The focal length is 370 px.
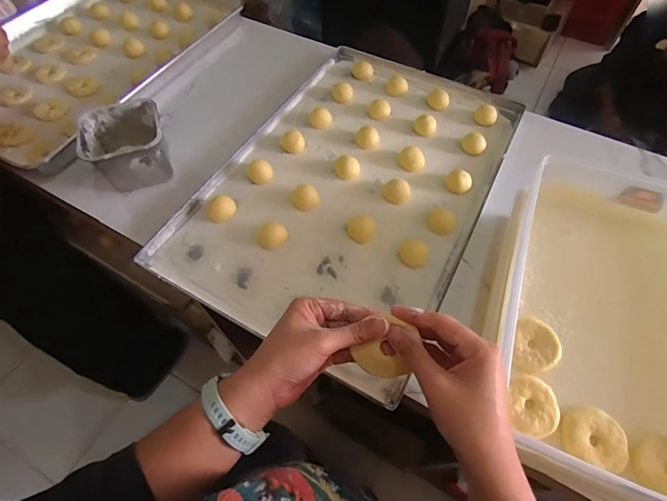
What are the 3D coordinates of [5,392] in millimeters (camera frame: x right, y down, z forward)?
(-1043, 451, 1231)

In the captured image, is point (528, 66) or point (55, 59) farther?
point (528, 66)

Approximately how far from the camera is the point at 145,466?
0.28 m

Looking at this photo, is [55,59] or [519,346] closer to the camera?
[519,346]

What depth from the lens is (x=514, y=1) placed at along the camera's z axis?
1.91 metres

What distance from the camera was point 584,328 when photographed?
0.42 meters

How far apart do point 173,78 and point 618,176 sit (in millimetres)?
788

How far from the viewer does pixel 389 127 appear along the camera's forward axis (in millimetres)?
682

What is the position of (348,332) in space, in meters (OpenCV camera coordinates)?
(0.012, 0.067, 0.308)

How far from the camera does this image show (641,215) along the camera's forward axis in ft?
1.54

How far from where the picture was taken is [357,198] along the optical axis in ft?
1.98

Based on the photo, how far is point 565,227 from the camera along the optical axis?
1.575ft

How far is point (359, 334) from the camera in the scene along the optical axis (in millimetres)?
311

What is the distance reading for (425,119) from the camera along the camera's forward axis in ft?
2.18

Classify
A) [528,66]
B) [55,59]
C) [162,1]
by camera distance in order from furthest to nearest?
[528,66] → [162,1] → [55,59]

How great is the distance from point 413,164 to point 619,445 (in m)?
0.45

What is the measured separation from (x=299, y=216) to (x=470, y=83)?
4.779ft

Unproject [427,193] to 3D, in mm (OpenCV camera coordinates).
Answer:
(156, -95, 612)

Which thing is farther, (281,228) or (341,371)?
(281,228)

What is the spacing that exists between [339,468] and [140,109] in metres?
0.99

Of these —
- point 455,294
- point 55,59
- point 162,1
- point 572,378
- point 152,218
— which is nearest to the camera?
point 572,378

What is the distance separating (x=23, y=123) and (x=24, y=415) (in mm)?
1066

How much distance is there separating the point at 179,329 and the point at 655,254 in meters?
1.15
